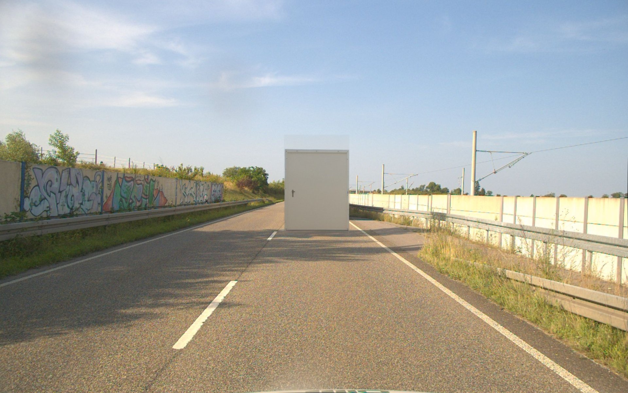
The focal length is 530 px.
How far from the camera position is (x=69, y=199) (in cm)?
1843

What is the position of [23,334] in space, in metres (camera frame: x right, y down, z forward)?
(-3.11, 1.42, 5.55)

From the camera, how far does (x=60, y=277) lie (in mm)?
9216

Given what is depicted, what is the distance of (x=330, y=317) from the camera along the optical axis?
6.49 m

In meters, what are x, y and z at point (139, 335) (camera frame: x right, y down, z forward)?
(-1.91, 1.44, 5.61)

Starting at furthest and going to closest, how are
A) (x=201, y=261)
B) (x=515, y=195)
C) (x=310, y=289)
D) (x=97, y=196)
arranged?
(x=515, y=195) → (x=97, y=196) → (x=201, y=261) → (x=310, y=289)

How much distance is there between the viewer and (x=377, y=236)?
18.1 metres

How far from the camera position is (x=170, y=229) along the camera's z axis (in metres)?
20.0

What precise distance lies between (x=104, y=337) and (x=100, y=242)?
27.6 feet

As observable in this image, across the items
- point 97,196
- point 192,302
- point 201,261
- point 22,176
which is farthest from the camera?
point 97,196

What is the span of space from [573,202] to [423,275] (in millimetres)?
16357

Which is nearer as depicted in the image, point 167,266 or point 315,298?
point 315,298

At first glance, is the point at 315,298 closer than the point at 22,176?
Yes

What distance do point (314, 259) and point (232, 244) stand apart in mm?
4001

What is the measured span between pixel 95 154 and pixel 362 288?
165ft

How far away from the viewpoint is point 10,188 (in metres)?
14.8

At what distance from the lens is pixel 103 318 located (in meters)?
6.42

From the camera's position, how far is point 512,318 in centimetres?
654

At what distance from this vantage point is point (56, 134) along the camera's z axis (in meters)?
25.4

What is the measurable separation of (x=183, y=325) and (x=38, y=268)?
5.60 meters

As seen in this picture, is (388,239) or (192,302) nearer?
(192,302)

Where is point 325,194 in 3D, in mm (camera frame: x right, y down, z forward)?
(367, 78, 30233)

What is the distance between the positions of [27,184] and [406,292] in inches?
495
